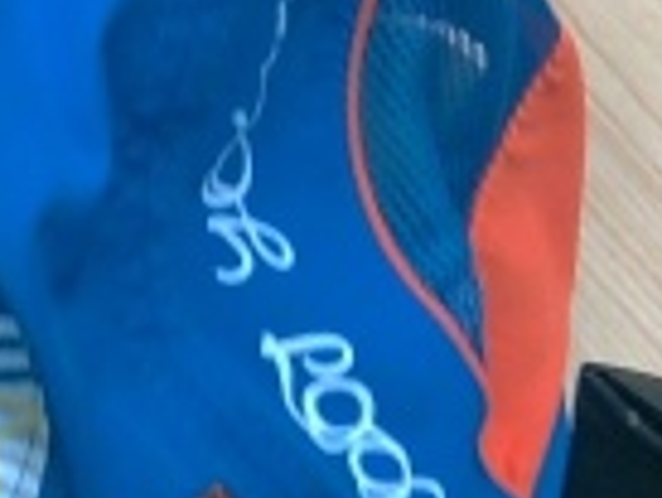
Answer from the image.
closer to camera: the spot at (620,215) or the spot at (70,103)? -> The spot at (70,103)
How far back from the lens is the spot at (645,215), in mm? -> 239 millimetres
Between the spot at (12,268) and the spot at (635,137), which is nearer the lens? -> The spot at (12,268)
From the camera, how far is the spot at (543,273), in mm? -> 222 millimetres
